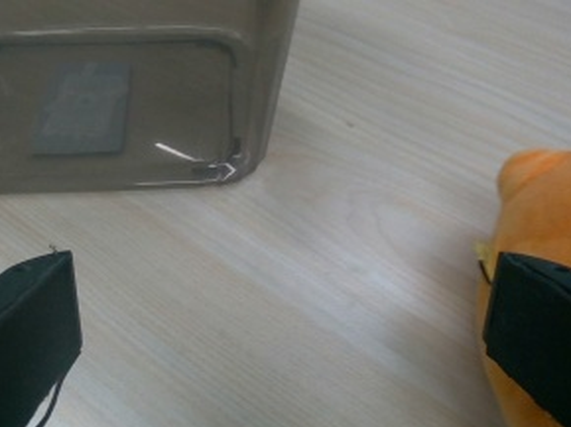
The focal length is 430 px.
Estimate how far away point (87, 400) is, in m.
0.171
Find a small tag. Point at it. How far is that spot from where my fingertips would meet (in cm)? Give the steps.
Where the fingertips would meet: at (277, 260), depth ≈ 11.2 cm
Small tag: at (79, 126), depth ≈ 23.8 cm
Forward = object depth − fingertip depth = 23.8 − 11.2 = 12.6 cm
Right of the fingertips ≈ -10.0 cm
Down from the fingertips ≈ -6.7 cm
Total distance = √(forward² + right² + down²) = √(12.6² + (-10.0)² + (-6.7)²) = 17.4 cm
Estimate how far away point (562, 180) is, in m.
0.143
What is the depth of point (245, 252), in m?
0.203
